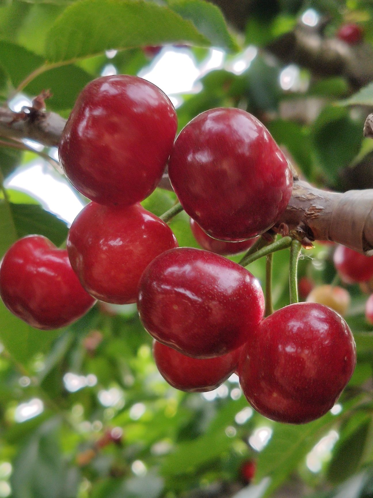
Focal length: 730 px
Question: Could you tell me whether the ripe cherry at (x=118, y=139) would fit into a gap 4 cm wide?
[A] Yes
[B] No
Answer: [A] Yes

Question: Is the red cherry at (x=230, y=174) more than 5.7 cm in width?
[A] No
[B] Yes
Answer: [A] No

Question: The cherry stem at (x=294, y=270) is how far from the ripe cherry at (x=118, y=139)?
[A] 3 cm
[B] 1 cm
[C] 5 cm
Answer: [C] 5 cm

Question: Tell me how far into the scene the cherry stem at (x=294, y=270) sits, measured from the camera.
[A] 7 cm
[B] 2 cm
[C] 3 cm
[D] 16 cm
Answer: [D] 16 cm

